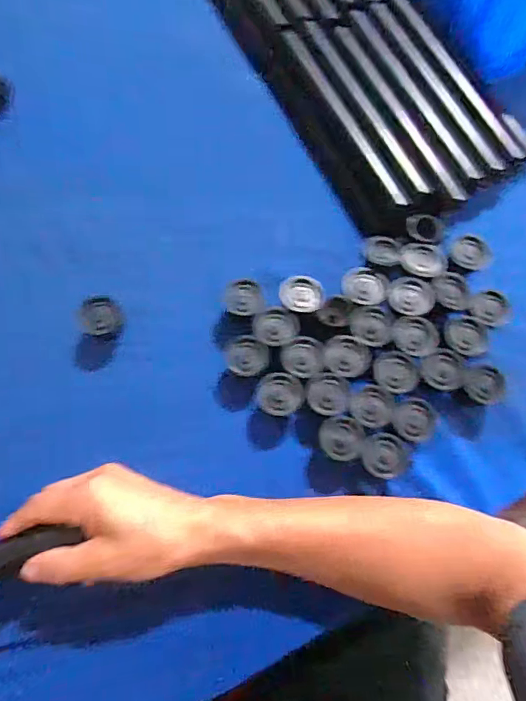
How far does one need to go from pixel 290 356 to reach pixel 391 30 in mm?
351

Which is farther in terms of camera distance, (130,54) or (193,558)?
(130,54)

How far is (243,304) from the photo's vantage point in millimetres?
425

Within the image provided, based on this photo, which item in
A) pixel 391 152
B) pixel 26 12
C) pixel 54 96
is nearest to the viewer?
pixel 391 152

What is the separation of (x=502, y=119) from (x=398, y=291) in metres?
0.217

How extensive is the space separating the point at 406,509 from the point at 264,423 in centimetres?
13.6

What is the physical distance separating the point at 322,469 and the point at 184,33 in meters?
0.497

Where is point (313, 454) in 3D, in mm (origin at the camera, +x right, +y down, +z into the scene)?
(43, 87, 406)

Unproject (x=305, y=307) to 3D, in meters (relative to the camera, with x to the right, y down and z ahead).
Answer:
(0.037, -0.037, 0.417)

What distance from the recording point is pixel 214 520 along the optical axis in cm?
33.8

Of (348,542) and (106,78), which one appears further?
(106,78)

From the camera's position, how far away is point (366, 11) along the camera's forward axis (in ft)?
1.601

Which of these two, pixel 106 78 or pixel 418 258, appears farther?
pixel 106 78

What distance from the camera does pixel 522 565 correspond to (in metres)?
0.317

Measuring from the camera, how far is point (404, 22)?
48.9cm

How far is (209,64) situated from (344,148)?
0.641 ft

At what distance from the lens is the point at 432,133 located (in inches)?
17.91

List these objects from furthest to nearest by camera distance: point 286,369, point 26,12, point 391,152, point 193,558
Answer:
point 26,12, point 391,152, point 286,369, point 193,558

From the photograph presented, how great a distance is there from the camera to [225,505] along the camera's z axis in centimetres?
35.0

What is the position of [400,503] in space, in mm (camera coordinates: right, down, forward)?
(101, 112, 353)

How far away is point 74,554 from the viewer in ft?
1.082

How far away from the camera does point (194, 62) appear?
0.532m

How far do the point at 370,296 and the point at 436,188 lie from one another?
0.120 meters
